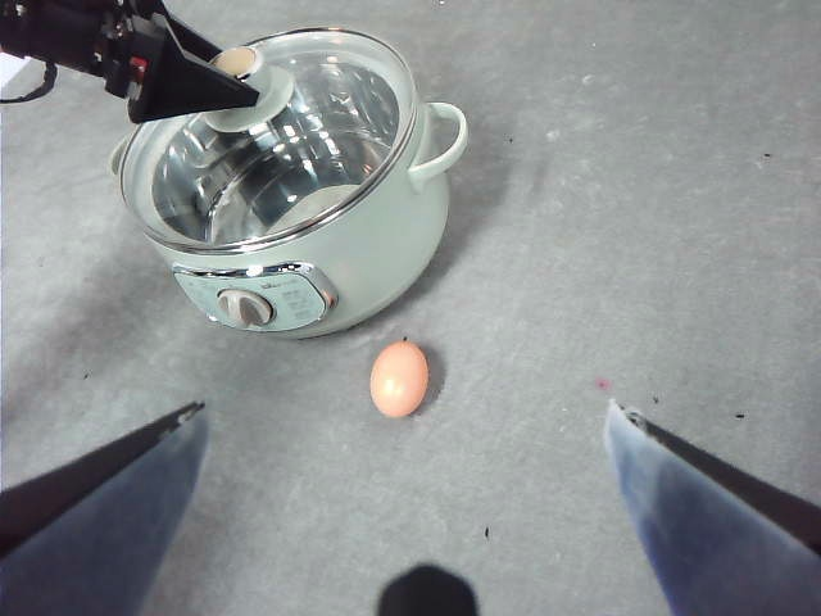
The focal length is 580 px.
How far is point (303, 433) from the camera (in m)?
0.448
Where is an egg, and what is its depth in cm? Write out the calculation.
Location: (399, 377)
Endpoints: (399, 340), (399, 417)
Apparent span = 417 - 340 = 77 px
Physical span ≈ 5.7 cm
Distance = focal length × physical span / apparent span = 580 × 5.7 / 77 = 42.9 cm
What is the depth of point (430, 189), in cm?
43.5
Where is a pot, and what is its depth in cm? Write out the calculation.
Location: (373, 257)
Endpoints: (185, 291), (410, 75)
Apparent span = √((410 - 185)² + (291 - 75)²) = 312 px
Physical span ≈ 22.9 cm
Distance = focal length × physical span / apparent span = 580 × 22.9 / 312 = 42.6 cm
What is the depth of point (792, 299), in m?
0.414
